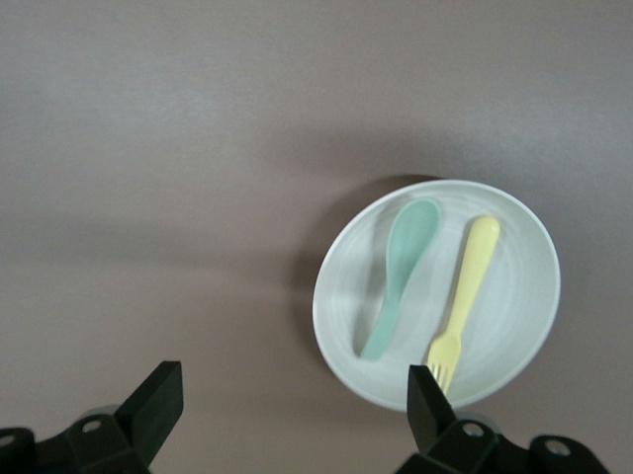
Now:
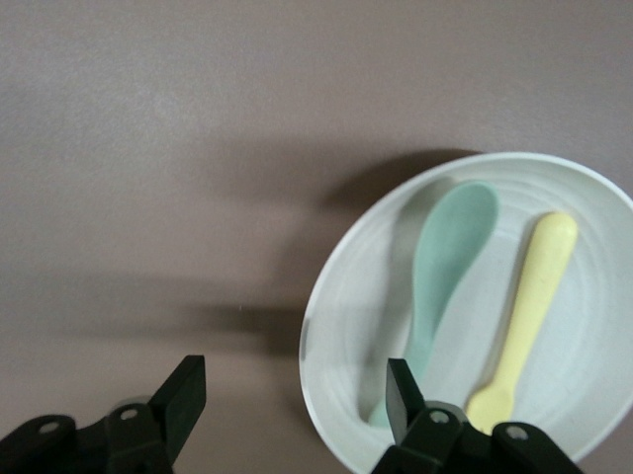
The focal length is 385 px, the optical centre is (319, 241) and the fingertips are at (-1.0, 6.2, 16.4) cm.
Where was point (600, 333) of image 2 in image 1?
[522, 298]
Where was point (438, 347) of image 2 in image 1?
[407, 306]
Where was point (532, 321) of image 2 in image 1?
[470, 289]
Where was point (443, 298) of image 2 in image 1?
[405, 277]
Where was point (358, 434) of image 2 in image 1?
[353, 363]
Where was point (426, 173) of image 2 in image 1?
[394, 192]
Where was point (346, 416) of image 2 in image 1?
[344, 351]
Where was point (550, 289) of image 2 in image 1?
[482, 269]
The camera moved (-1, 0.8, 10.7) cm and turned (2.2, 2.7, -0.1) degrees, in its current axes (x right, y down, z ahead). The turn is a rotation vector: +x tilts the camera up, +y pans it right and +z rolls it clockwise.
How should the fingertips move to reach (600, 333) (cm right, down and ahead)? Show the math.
Match in image 1: (522, 298)
Lens distortion: small
Corrected for the turn = (522, 298) rotated by (-2.2, -2.7, 0.1) degrees = (500, 312)
Shift in x = 500 − 600 = -100 px
Pixels from centre = 500 − 319 = 181 px
Depth = (focal length × move right − pixels from centre × move ahead) / shift = (385 × (-1) − 181 × 10.7) / (-100) = (-385 − 1936.7) / (-100) = -2321.7 / (-100) = 23.2 cm
Right of the camera ≈ 17.2 cm
Down from the camera ≈ 5.6 cm
Offset = (right, down, depth) − fingertips = (17.2, 5.6, 23.2) − (-1.0, 6.2, 16.4) = (18.2, -0.6, 6.8) cm
Between the fingers? no
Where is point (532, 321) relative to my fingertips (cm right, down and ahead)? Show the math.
Match in image 1: (470, 289)
Lens distortion: small
Corrected for the turn = (470, 289) rotated by (-2.2, -2.7, 0.1) degrees = (450, 303)
Shift in x = 450 − 532 = -82 px
Pixels from centre = 450 − 319 = 131 px
Depth = (focal length × move right − pixels from centre × move ahead) / shift = (385 × (-1) − 131 × 10.7) / (-82) = (-385 − 1401.7) / (-82) = -1786.7 / (-82) = 21.8 cm
Right of the camera = (x − centre x) × depth / focal length = (532 − 319) × 21.8 / 385 = 12.1 cm
Down from the camera = (y − centre y) × depth / focal length = (321 − 241) × 21.8 / 385 = 4.5 cm
Offset = (right, down, depth) − fingertips = (12.1, 4.5, 21.8) − (-1.0, 6.2, 16.4) = (13.1, -1.7, 5.4) cm
Between the fingers? no
